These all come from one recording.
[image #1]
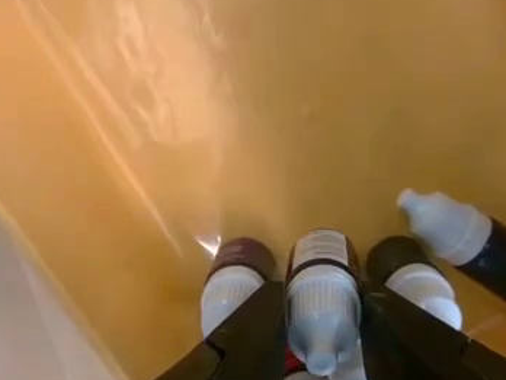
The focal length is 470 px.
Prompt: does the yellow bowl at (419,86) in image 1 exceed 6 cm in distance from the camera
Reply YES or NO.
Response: YES.

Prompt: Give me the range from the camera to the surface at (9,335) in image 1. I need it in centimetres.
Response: It's roughly 15.9 cm from the lens.

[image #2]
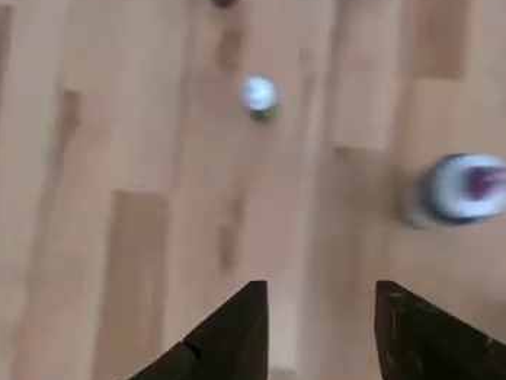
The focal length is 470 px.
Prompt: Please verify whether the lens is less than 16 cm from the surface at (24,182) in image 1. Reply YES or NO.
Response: YES.

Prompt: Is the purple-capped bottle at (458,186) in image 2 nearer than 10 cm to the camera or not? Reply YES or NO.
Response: NO.

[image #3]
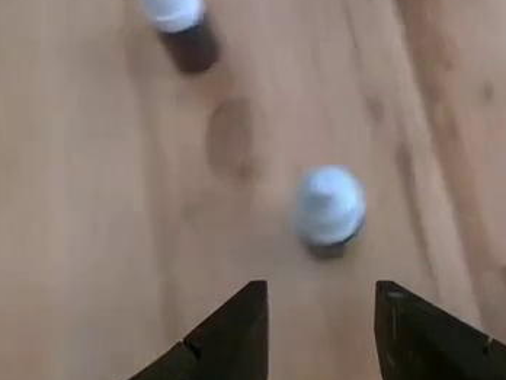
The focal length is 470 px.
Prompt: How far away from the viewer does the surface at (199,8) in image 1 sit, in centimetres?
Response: Maybe 13.5 cm.

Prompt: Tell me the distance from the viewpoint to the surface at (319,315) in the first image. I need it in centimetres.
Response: Depth: 9.8 cm.

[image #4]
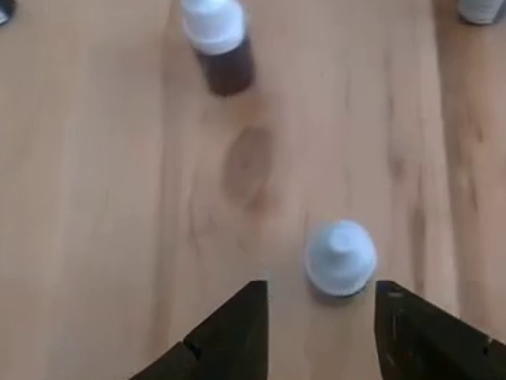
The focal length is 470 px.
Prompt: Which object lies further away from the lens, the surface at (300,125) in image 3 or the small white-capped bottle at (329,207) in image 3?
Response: The surface at (300,125) in image 3.

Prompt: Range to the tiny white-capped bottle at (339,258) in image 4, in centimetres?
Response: Close to 10.3 cm.

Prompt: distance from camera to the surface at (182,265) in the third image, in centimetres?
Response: Its depth is about 15.2 cm.

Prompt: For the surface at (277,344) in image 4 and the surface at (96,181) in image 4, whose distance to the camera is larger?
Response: Probably the surface at (96,181) in image 4.

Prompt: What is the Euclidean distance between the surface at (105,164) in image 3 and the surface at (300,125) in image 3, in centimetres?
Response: My estimate is 6.9 cm.

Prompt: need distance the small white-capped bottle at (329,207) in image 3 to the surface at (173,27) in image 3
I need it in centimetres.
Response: Close to 7.8 cm.

